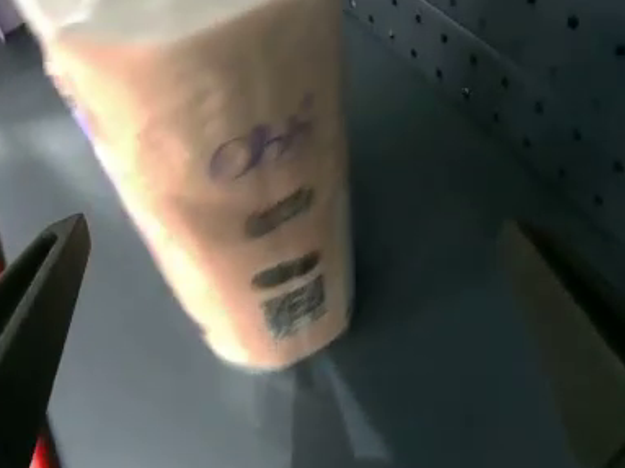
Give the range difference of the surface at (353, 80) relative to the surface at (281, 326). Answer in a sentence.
The depth of the surface at (353, 80) exceeds that of the surface at (281, 326) by 15.0 cm.
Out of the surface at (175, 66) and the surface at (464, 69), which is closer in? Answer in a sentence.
Of the surface at (175, 66) and the surface at (464, 69), the lower depth value goes to the surface at (175, 66).
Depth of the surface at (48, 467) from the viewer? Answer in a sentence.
Seen from the camera, the surface at (48, 467) lies at a depth of 22.7 cm.
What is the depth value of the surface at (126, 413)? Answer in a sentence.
Relative to the camera, the surface at (126, 413) sits at a depth of 24.0 cm.
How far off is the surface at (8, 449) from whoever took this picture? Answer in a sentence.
From where the picture was taken, the surface at (8, 449) is about 7.7 cm away.
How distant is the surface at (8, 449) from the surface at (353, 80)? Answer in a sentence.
The direct distance between the surface at (353, 80) and the surface at (8, 449) works out to 32.2 cm.
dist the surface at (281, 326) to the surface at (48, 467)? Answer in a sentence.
The Euclidean distance from the surface at (281, 326) to the surface at (48, 467) measures 12.8 cm.
